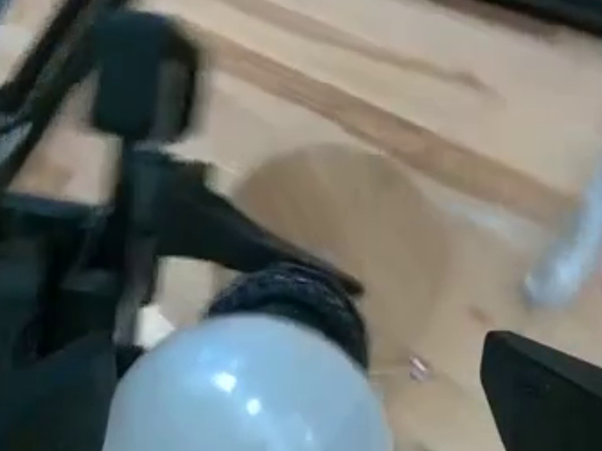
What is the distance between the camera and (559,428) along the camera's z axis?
0.086 meters

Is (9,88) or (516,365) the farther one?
(9,88)

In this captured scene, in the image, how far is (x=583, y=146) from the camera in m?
0.401

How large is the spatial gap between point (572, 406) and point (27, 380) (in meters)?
0.077

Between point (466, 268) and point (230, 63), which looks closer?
point (466, 268)

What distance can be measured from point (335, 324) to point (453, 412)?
0.776ft

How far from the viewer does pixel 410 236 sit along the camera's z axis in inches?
16.73

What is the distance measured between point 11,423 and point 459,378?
350 millimetres

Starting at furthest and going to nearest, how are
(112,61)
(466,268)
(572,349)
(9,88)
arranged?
(9,88) → (466,268) → (572,349) → (112,61)

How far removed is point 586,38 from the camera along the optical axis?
424 mm

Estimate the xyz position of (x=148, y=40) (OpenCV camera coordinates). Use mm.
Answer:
(-47, -56, 179)

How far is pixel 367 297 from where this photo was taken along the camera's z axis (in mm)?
423

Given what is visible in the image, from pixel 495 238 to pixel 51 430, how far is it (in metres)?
0.365

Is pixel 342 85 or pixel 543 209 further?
pixel 342 85

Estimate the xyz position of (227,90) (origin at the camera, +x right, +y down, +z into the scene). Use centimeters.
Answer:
(-6.7, -12.0, 53.4)

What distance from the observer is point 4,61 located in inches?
26.46

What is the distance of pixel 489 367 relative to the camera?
0.353 feet

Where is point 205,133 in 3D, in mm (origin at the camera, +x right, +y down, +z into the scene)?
(-86, -81, 528)

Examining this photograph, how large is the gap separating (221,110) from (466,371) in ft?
0.992

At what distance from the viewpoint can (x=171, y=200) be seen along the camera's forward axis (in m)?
0.189

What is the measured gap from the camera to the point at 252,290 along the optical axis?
18.7 centimetres

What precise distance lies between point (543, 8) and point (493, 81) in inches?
2.34

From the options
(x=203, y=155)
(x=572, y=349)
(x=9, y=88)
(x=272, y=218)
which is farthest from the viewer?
(x=9, y=88)
